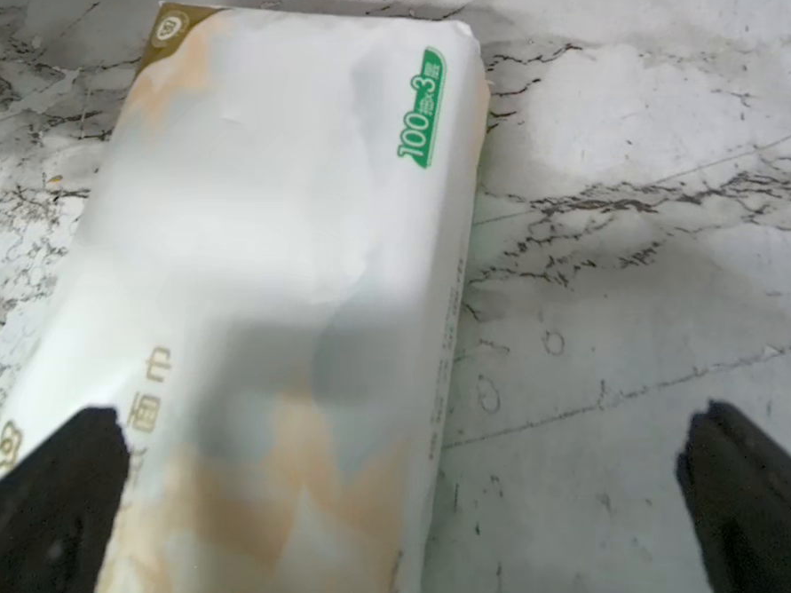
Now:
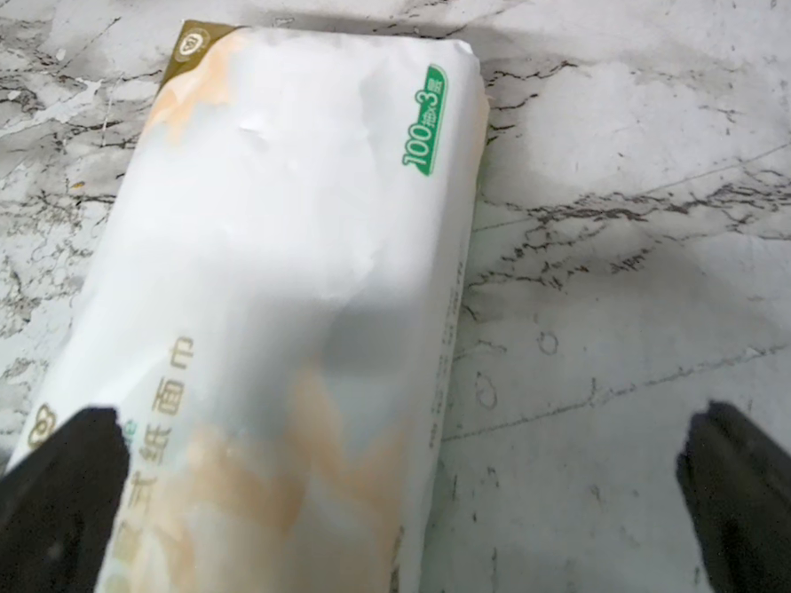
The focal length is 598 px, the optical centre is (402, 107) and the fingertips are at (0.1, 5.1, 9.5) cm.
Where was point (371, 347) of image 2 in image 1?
[364, 354]
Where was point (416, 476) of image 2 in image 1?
[415, 492]
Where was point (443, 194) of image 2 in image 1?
[441, 187]
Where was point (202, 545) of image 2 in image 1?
[181, 576]
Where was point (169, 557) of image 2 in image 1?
[144, 589]
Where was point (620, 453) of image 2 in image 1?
[632, 459]
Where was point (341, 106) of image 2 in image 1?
[330, 93]
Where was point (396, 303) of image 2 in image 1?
[391, 306]
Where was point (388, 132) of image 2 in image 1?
[382, 121]
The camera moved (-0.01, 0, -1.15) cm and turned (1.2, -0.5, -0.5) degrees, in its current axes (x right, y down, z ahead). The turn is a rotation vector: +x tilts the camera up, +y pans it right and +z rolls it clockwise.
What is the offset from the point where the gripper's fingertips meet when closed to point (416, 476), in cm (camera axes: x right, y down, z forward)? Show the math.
In image 1: (415, 492)
Lens distortion: small
With the camera's turn undone = (415, 492) rotated by (-1.2, 0.5, 0.5) degrees = (417, 510)
Parallax in y = 510 − 476 = 34 px
Pixels from centre = 510 − 107 = 403 px
Depth = (focal length × move down − pixels from centre × move ahead) / parallax = (598 × 0 − 403 × (-1.15)) / 34 = (0 − (-463.45)) / 34 = 463.45 / 34 = 13.6 cm
Right of the camera ≈ 0.3 cm
Down from the camera ≈ 7.8 cm
Offset = (right, down, depth) − fingertips = (0.3, 7.8, 13.6) − (0.1, 5.1, 9.5) = (0.2, 2.7, 4.1) cm
Would the fingertips close on that exact spot? no
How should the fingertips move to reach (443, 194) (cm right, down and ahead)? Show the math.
In image 1: (441, 187)
Lens distortion: small
With the camera's turn undone = (441, 187) rotated by (-1.2, 0.5, 0.5) degrees = (446, 200)
Parallax in y = 200 − 194 = 6 px, too small to triangulate
Estimated depth ≈ 14.4 cm
Right of the camera = (x − centre x) × depth / focal length = (443 − 402) × 14.4 / 598 = 1.0 cm
Down from the camera = (y − centre y) × depth / focal length = (194 − 107) × 14.4 / 598 = 2.1 cm
Offset = (right, down, depth) − fingertips = (1.0, 2.1, 14.4) − (0.1, 5.1, 9.5) = (0.9, -3.0, 4.9) cm
Would the fingertips close on that exact spot? no
